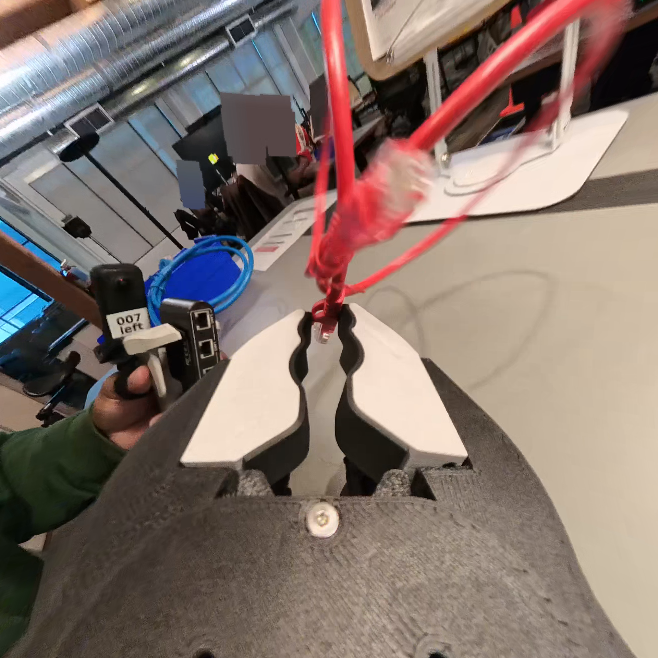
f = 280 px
Input: farther from camera: point 351,425 or the grey counter at 534,320? Answer in JSON.
Output: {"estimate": "grey counter at 534,320"}
Input: farther from camera: point 10,51 or point 438,34? Answer in JSON.
Output: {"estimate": "point 10,51"}
Input: farther from camera: point 490,412 or point 57,88? Answer in JSON.
Output: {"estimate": "point 57,88"}
Input: farther from camera: point 591,168 or point 78,543? Answer in JSON.
Output: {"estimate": "point 78,543"}
